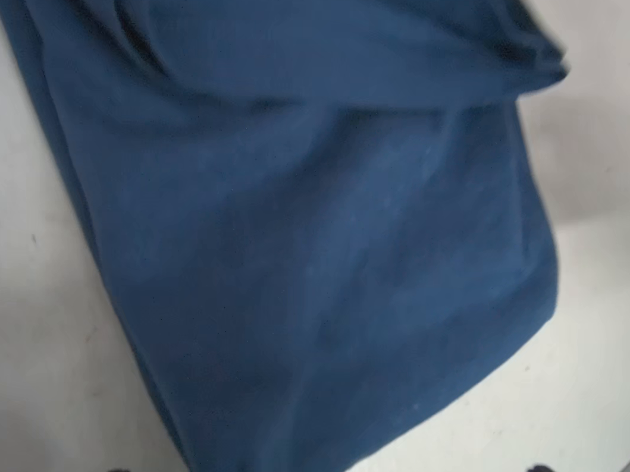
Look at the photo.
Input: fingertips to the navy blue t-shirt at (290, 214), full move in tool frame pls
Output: Left by 3 millimeters, then up by 33 millimeters, then forward by 67 millimeters.
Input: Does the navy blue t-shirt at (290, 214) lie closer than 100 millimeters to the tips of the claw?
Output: Yes.
